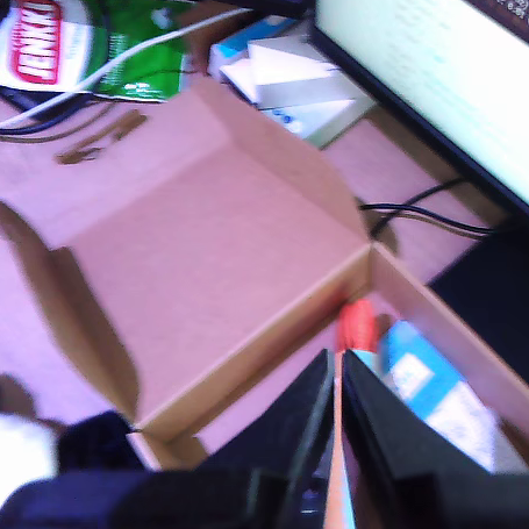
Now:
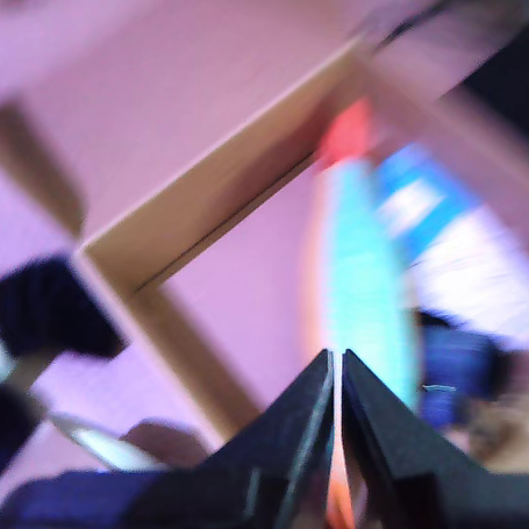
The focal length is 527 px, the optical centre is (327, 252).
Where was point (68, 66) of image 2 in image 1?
[117, 222]
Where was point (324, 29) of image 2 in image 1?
[345, 231]
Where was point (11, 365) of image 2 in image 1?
hidden
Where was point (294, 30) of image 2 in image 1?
[319, 221]
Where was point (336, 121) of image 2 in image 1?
[350, 309]
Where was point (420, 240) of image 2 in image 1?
[414, 410]
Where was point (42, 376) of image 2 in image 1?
hidden
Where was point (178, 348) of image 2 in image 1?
hidden
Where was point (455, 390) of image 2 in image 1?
out of view
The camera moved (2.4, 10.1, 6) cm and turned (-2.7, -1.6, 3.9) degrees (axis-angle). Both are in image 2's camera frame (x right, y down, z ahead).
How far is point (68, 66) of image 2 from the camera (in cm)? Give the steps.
Same point in image 1: (117, 222)
Lens distortion: small
With the camera's turn undone = (117, 222) rotated by (2.7, 1.6, -3.9) degrees = (131, 211)
Parallax in y = 211 - 66 = 145 px
Pixels from centre = 211 - 252 = -41 px
Depth = (focal length × move down - pixels from centre × move ahead) / parallax = (527 × 10.1 - (-41) × 6) / 145 = (5322.7 - (-246)) / 145 = 5568.7 / 145 = 38.4 cm
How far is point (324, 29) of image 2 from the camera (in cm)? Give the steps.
Same point in image 1: (345, 231)
Lens distortion: small
With the camera's turn undone = (345, 231) rotated by (2.7, 1.6, -3.9) degrees = (357, 204)
Parallax in y = 204 - 29 = 175 px
Pixels from centre = 204 - 252 = -48 px
Depth = (focal length × move down - pixels from centre × move ahead) / parallax = (527 × 10.1 - (-48) × 6) / 175 = (5322.7 - (-288)) / 175 = 5610.7 / 175 = 32.1 cm
